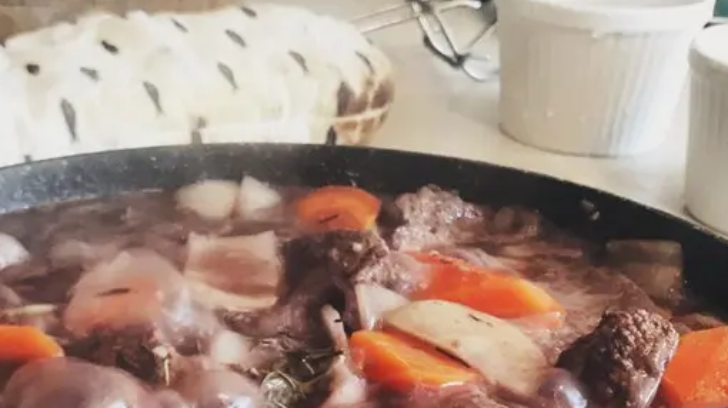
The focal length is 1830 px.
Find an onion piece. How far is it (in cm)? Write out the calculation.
Pixel: (476, 343)
Edge pixels: (400, 307), (544, 374)
Size in the image = sqrt((544 - 400)**2 + (374 - 307)**2) = 159 px
True size ~ 4.2 cm
Distance = focal length * true size / size in the image = 1830 * 4.2 / 159 = 48.3 cm
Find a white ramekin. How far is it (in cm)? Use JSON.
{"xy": [595, 54], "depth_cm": 64.3}
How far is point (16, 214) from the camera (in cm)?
55.7
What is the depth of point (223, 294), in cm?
51.6
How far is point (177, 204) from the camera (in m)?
0.568
